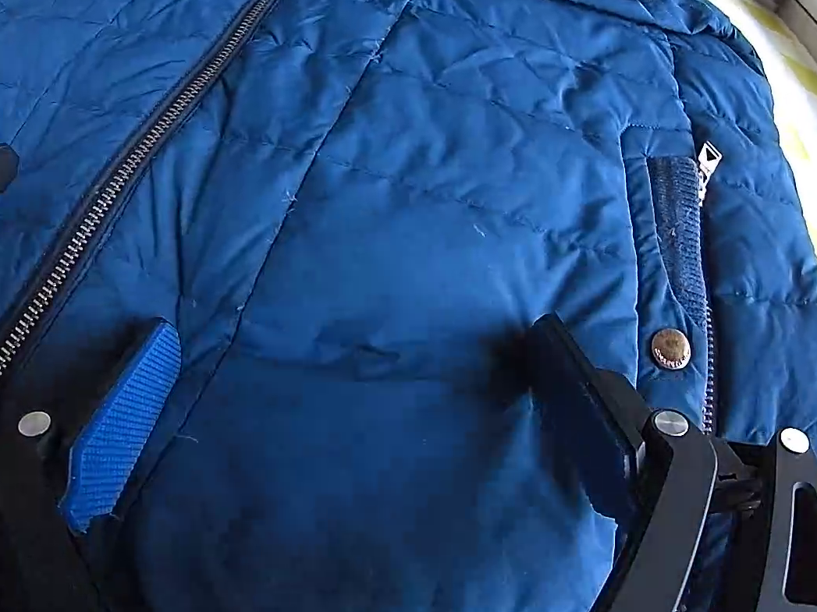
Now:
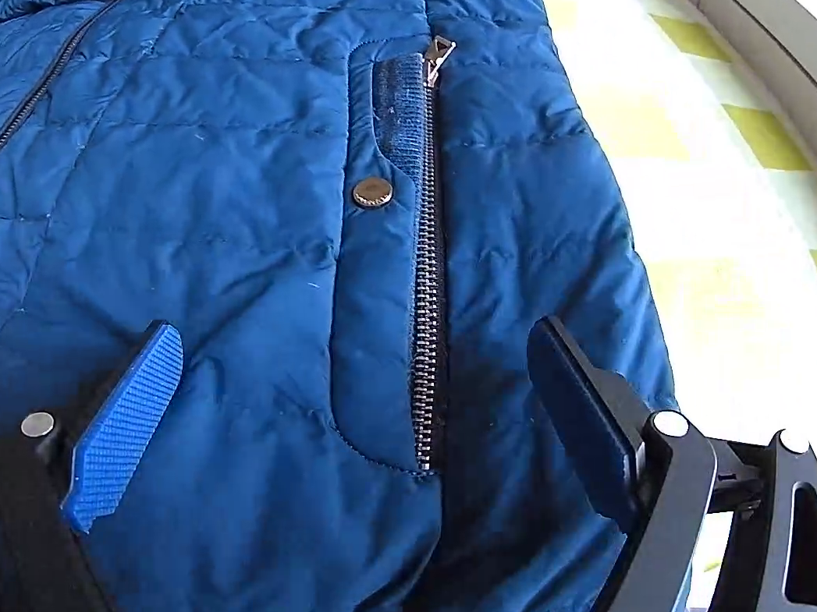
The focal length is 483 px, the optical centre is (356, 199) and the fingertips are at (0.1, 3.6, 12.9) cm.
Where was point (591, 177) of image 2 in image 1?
out of view
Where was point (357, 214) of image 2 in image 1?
[655, 374]
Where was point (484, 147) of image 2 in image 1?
[755, 302]
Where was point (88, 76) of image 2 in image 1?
[291, 75]
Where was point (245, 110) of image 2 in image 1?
[531, 199]
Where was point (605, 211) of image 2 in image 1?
out of view
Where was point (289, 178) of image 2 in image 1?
[584, 322]
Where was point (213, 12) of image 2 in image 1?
[459, 30]
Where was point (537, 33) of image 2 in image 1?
[782, 158]
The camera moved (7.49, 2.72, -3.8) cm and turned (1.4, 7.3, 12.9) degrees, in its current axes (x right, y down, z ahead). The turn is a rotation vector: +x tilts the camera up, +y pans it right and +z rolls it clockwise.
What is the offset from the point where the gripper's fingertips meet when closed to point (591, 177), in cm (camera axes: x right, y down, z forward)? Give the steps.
Same point in image 1: out of view, so can't triangulate
Estimated depth ~ 15.0 cm
Right of the camera ~ 8.0 cm
Down from the camera ~ -0.7 cm
From the fingertips = (right, down, depth) - fingertips = (8.0, -0.7, 15.0) - (0.1, 3.6, 12.9) = (7.9, -4.3, 2.1) cm
If I closed now, would that point be between the fingertips? no
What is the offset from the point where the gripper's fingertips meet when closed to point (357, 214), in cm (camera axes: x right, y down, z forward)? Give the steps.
Same point in image 1: (655, 374)
Lens distortion: too large to triangulate
Estimated depth ~ 14.8 cm
Right of the camera = (x - centre x) * depth / focal length = (357 - 356) * 14.8 / 483 = 0.0 cm
Down from the camera = (y - centre y) * depth / focal length = (214 - 199) * 14.8 / 483 = 0.5 cm
From the fingertips = (right, down, depth) - fingertips = (0.0, 0.5, 14.8) - (0.1, 3.6, 12.9) = (-0.1, -3.1, 1.9) cm
If I closed now, would that point be between the fingertips? no
